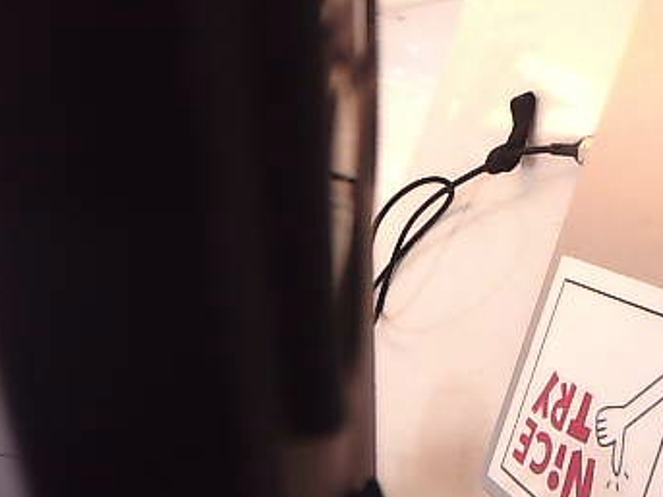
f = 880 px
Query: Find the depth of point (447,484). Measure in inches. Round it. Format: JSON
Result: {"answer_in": 16}
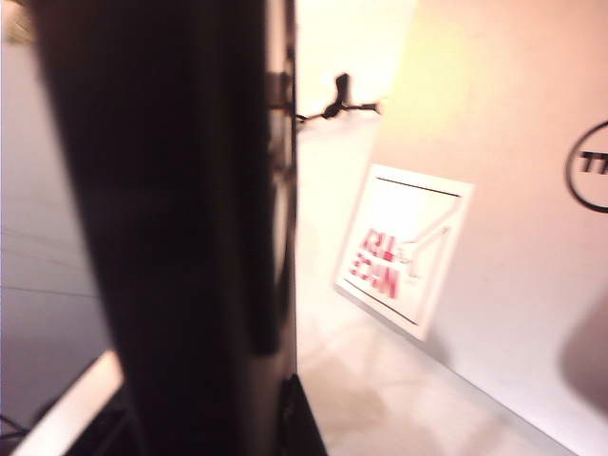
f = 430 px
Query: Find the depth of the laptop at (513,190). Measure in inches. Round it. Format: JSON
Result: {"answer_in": 8}
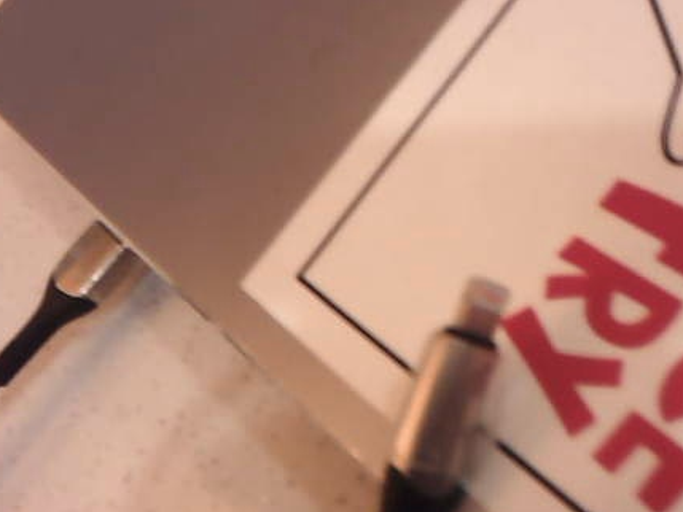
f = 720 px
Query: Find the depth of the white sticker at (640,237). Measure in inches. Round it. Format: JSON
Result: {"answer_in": 4}
